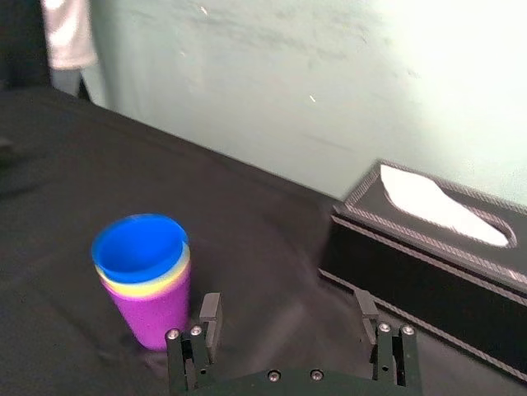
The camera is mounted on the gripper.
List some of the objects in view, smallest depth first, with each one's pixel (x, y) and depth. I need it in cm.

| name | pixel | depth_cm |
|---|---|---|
| yellow plastic cup | [163, 283] | 22.9 |
| black tissue box | [469, 294] | 26.0 |
| purple plastic cup | [133, 250] | 26.6 |

